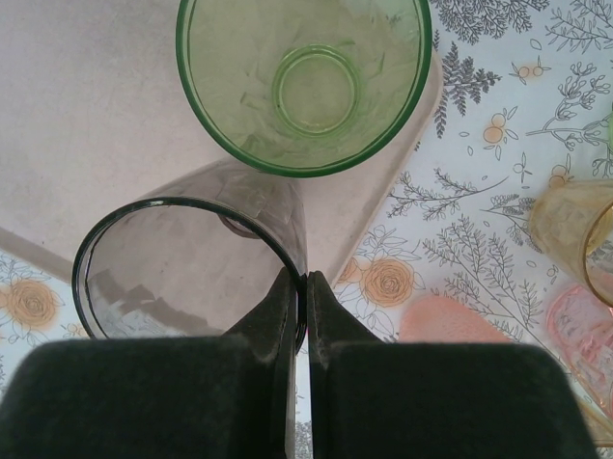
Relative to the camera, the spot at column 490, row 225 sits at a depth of 27 cm.
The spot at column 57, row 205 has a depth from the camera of 29 cm.
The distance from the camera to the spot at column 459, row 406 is 3 cm.
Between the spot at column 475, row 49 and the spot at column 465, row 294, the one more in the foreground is the spot at column 475, row 49.
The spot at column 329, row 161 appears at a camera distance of 14 cm.
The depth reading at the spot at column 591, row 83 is 25 cm.
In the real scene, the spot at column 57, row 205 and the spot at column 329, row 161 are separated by 25 cm, point to point.
